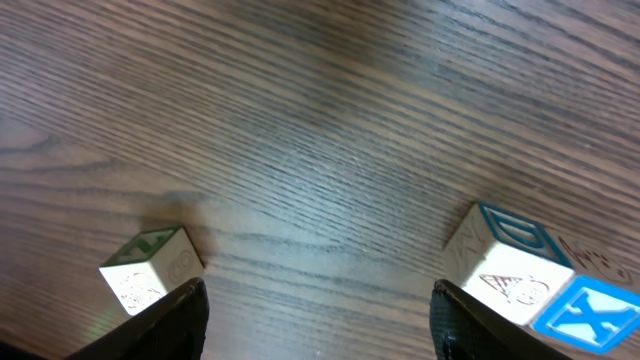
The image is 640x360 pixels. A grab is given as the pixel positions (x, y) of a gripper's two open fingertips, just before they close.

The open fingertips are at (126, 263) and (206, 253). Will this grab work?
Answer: Yes

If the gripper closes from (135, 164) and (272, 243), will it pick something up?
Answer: No

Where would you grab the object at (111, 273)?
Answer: [[141, 220], [182, 288]]

